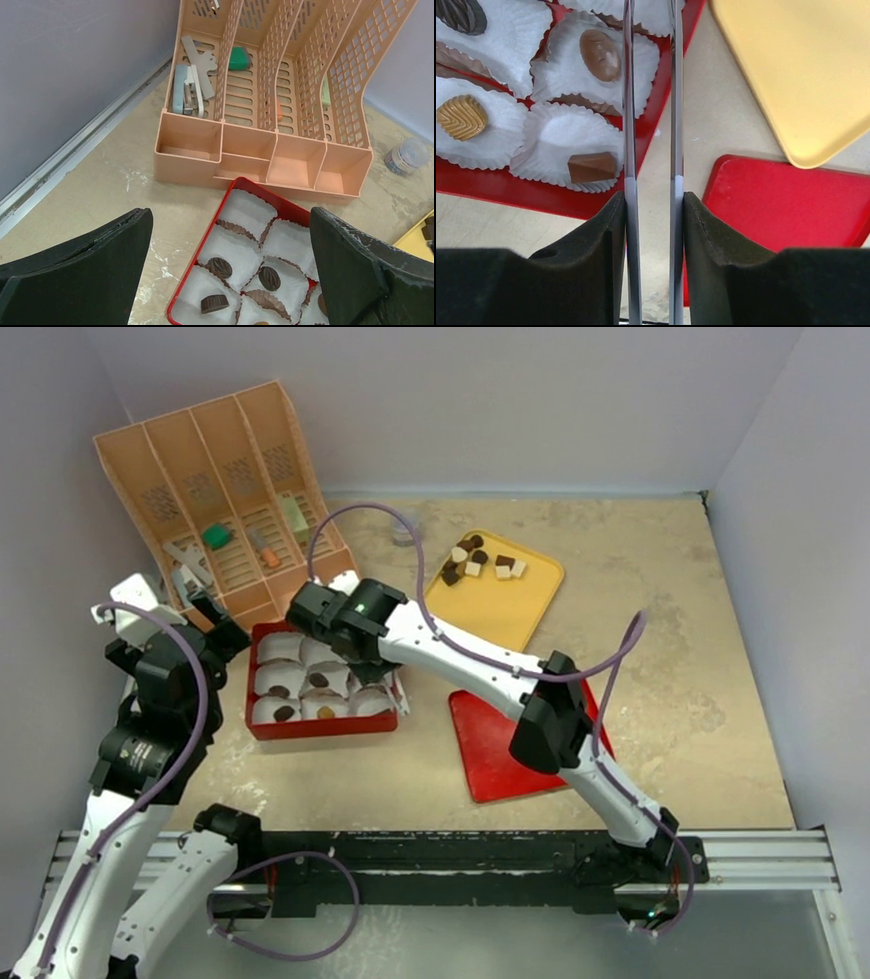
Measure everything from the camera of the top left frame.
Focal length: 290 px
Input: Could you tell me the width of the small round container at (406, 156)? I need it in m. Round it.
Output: approximately 0.08 m
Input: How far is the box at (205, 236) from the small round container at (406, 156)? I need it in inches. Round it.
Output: approximately 16 in
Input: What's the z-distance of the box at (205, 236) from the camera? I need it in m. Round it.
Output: approximately 0.37 m
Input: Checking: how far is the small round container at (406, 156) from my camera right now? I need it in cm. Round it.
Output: approximately 54 cm
